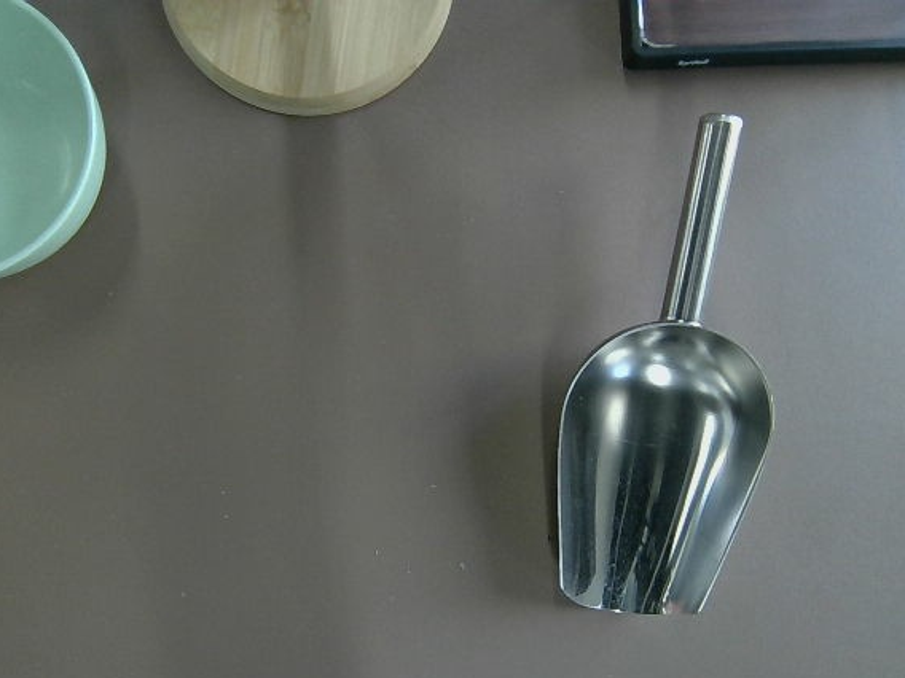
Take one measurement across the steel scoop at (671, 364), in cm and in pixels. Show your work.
Actual size ≈ 7.8 cm
Opposite edges: (600, 346), (767, 388)
Size in the image = √((767 − 600)² + (388 − 346)²) = 172 px
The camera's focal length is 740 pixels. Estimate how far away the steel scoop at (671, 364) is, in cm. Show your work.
Distance from the camera = focal length × actual size / size in the image = 740 × 7.8 / 172 = 33.6 cm
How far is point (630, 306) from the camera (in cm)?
37.4
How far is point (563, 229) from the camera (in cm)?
37.5
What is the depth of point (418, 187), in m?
0.375
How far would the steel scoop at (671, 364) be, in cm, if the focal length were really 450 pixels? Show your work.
Distance from the camera = focal length × actual size / size in the image = 450 × 7.8 / 172 = 20.4 cm
